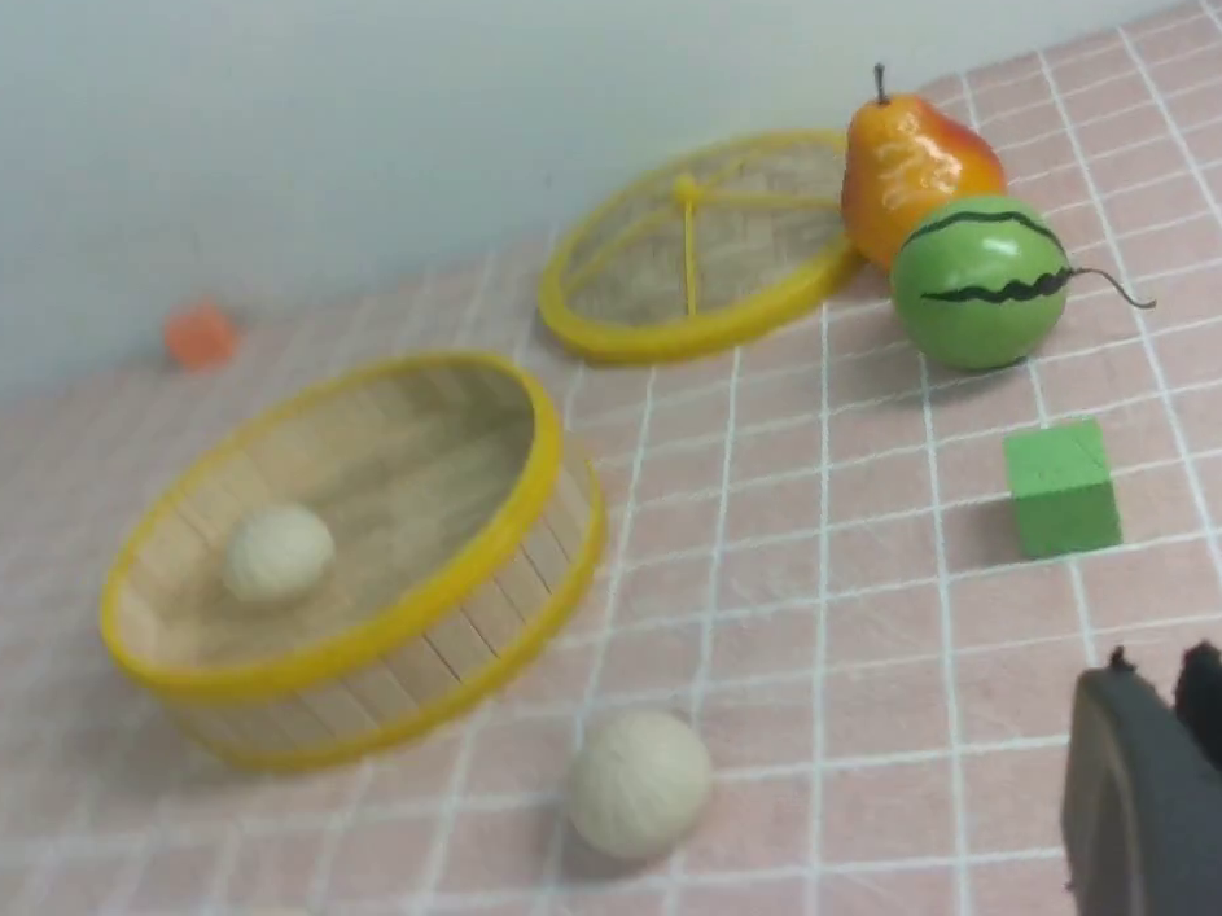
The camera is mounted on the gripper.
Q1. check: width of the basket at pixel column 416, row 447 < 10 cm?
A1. No.

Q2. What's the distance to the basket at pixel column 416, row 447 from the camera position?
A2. 61.8 cm.

